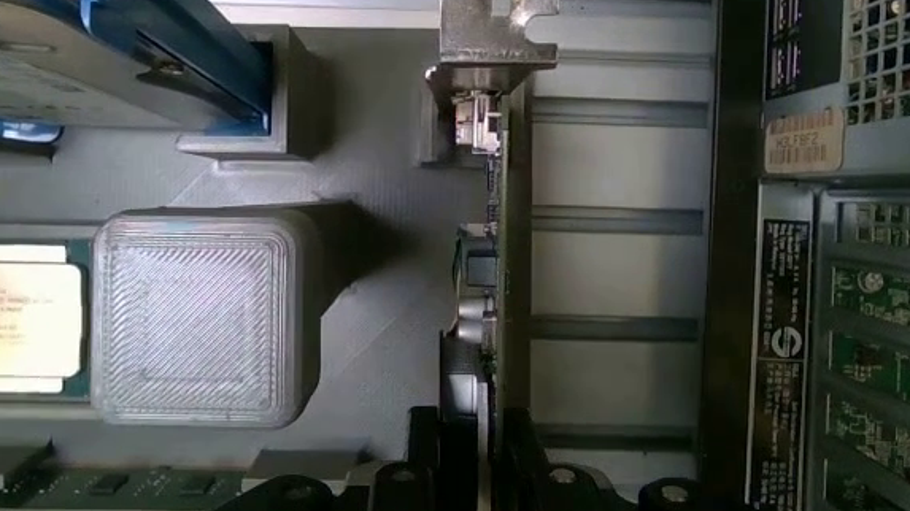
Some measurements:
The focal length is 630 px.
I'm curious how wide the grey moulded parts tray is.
2.8 cm
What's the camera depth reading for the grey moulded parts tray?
7.7 cm
